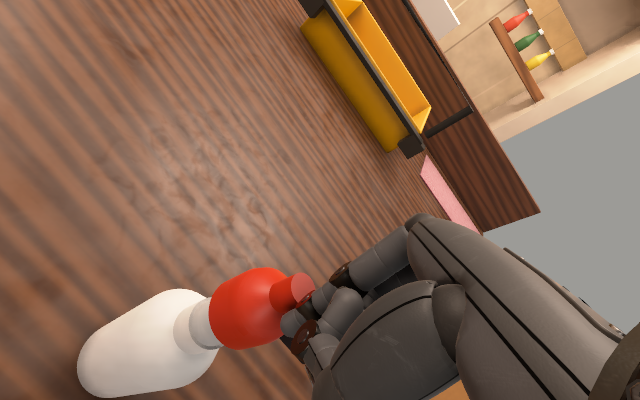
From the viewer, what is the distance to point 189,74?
1.756 ft

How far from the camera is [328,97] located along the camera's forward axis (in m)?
0.895

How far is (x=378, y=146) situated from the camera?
100.9cm

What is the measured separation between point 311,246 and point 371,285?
17.79 inches

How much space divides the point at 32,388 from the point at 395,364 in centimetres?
33.4

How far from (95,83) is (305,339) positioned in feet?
1.503

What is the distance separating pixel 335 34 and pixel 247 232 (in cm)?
70.9

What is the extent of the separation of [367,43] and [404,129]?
1.477 feet

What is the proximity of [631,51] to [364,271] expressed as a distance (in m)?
2.342

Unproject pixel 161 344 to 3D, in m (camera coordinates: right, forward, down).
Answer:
(-0.102, 0.200, 0.093)

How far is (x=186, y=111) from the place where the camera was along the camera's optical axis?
0.496 m

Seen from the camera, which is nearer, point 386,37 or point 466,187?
point 386,37

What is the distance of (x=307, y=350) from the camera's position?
108 mm

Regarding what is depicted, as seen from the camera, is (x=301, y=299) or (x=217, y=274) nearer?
(x=301, y=299)

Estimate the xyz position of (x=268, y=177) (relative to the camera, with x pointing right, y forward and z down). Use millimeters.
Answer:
(-94, 569, -41)

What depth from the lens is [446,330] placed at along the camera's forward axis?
0.232 ft

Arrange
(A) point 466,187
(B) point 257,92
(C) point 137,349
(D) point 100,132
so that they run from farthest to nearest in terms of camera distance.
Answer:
(A) point 466,187
(B) point 257,92
(D) point 100,132
(C) point 137,349

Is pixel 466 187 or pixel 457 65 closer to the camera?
pixel 466 187

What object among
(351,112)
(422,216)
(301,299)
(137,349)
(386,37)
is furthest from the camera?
(386,37)

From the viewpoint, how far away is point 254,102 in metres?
0.634

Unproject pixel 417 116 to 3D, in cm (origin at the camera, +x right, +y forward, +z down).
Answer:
(37.6, 120.0, -32.2)

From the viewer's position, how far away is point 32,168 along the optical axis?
31.9 cm

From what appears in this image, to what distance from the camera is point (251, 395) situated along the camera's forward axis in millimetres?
380
